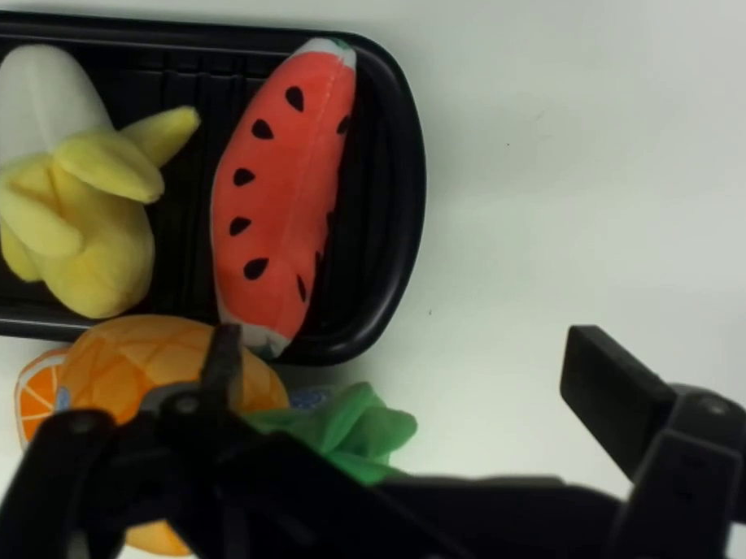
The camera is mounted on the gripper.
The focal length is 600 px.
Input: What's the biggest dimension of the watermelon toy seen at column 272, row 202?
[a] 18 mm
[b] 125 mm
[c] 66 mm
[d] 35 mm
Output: b
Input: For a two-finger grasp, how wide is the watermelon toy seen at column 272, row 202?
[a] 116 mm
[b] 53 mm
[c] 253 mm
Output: b
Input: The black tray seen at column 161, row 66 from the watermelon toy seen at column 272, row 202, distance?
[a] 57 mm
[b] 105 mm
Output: b
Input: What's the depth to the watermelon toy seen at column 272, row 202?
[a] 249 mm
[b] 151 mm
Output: a
